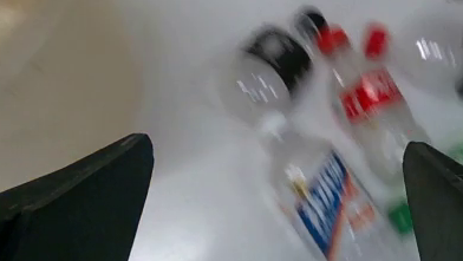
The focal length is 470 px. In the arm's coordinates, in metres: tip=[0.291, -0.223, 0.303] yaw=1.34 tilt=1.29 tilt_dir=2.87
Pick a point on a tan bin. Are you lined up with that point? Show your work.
Tan bin: at (27, 79)
Spot straight below the gripper: (242, 240)
Offset right in the image ≈ -0.111 m
Offset up in the image ≈ 0.047 m
Image right, in the arm's axes = (cos(yaw), sin(yaw)) = (cos(1.34), sin(1.34)) = (0.229, 0.973)
Image up, in the arm's axes = (-sin(yaw), cos(yaw)) = (-0.973, 0.229)
Move = offset right × image right + offset up × image up = -0.111 × (0.229, 0.973) + 0.047 × (-0.973, 0.229) = (-0.071, -0.097) m
Goal = tip + move = (0.291, -0.223) + (-0.071, -0.097) = (0.220, -0.320) m
Length of the move = √((-0.071)² + (-0.097)²) = 0.120 m
Lined up (within 0.02 m)? 0.120 ≥ 0.02, so no
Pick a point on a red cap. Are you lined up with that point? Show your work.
Red cap: at (332, 38)
Spot straight below the gripper: (242, 240)
Offset right in the image ≈ 0.080 m
Offset up in the image ≈ 0.197 m
Image right, in the arm's axes = (cos(yaw), sin(yaw)) = (cos(1.34), sin(1.34)) = (0.229, 0.973)
Image up, in the arm's axes = (-sin(yaw), cos(yaw)) = (-0.973, 0.229)
Move = offset right × image right + offset up × image up = 0.080 × (0.229, 0.973) + 0.197 × (-0.973, 0.229) = (-0.173, 0.123) m
Goal = tip + move = (0.291, -0.223) + (-0.173, 0.123) = (0.118, -0.100) m
Length of the move = √((-0.173)² + 0.123²) = 0.212 m
Lined up (within 0.02 m)? 0.212 ≥ 0.02, so no
